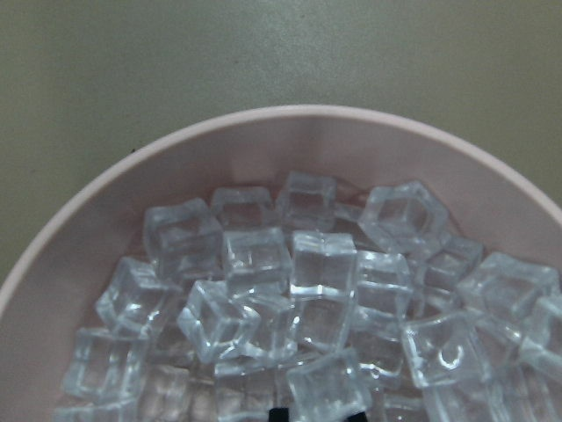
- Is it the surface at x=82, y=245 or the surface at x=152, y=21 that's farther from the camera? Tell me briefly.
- Probably the surface at x=152, y=21.
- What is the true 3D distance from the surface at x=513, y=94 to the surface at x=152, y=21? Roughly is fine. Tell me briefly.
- Somewhere around 206 mm.
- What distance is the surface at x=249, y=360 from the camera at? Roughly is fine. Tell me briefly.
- Depth: 162 mm.
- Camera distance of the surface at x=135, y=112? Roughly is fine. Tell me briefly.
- Approximately 223 mm.
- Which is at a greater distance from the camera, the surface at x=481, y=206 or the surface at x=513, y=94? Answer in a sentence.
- The surface at x=513, y=94 is more distant.
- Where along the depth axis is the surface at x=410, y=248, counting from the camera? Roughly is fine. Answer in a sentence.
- The depth is 156 mm.
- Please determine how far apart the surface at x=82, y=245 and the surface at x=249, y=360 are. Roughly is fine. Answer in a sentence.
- I'd say 77 mm.
